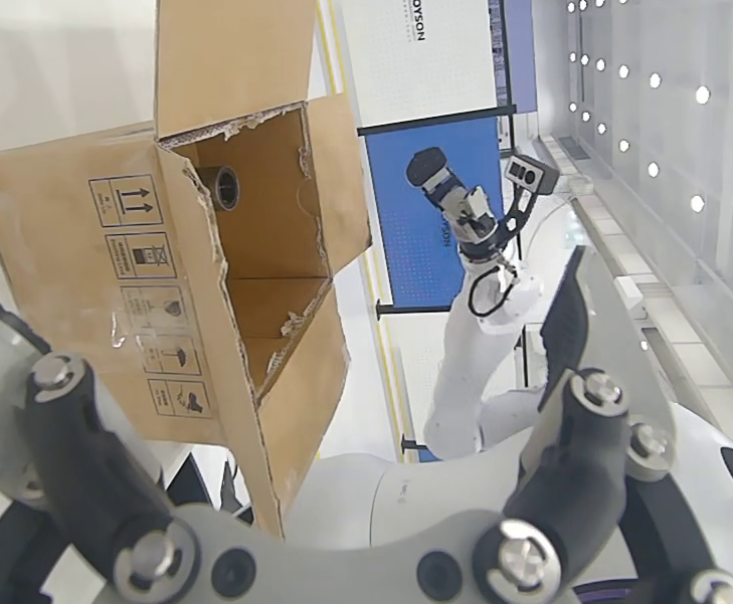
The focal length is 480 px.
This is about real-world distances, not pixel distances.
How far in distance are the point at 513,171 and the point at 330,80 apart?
2773 millimetres

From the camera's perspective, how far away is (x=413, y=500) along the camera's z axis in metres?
0.649

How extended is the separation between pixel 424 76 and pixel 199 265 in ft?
10.071

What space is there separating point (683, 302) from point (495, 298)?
6.846 meters

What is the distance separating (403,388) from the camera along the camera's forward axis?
14.015ft

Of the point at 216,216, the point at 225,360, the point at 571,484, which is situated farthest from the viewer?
the point at 216,216

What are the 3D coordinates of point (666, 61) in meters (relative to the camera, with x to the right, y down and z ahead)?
(3.903, -3.083, 5.936)

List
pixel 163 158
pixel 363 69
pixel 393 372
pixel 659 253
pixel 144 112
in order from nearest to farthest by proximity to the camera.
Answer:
pixel 163 158, pixel 144 112, pixel 363 69, pixel 393 372, pixel 659 253

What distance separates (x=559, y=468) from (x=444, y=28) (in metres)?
3.242

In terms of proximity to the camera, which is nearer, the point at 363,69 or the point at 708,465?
the point at 708,465

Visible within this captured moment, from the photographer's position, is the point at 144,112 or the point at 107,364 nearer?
the point at 107,364

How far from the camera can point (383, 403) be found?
4173 mm

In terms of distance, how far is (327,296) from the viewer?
59.8 cm

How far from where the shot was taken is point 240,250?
641 millimetres

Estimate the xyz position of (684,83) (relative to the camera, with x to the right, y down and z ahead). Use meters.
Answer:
(3.964, -2.681, 5.730)

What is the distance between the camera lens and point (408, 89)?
9.971 feet

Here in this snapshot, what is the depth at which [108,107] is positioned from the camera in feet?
1.430

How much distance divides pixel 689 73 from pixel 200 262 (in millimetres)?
7200

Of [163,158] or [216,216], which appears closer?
[163,158]

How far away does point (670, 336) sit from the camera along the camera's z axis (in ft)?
20.091

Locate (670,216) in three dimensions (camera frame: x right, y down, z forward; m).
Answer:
(4.100, -1.143, 6.506)

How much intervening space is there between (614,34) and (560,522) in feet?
28.147

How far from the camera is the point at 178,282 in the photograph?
31.3 cm
